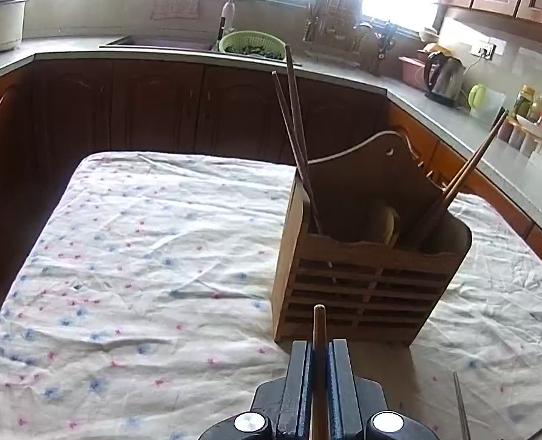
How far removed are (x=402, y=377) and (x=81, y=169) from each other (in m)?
0.527

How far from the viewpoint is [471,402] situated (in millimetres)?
289

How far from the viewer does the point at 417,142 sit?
3.845 ft

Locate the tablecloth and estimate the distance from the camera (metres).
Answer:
(121, 317), 0.316 metres

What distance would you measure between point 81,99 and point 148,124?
0.992 feet

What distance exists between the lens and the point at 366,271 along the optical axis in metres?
0.289

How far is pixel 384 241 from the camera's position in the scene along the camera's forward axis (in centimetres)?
28.0

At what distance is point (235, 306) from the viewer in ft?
1.162

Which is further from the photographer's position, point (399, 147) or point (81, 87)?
point (81, 87)

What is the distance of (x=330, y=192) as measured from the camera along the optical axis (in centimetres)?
31.6

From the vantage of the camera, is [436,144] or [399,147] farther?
[436,144]

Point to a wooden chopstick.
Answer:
[320,439]

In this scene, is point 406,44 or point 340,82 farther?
point 406,44

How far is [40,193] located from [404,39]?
6.450ft

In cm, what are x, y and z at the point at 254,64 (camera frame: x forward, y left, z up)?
(131.4, 7.4, 57.8)

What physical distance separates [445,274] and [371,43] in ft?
5.463

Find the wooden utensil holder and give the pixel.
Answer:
(369, 275)

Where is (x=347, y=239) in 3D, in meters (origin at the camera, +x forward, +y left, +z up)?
(0.332, -0.068, -0.017)

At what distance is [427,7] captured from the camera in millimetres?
1851

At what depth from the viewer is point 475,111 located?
129.2 cm
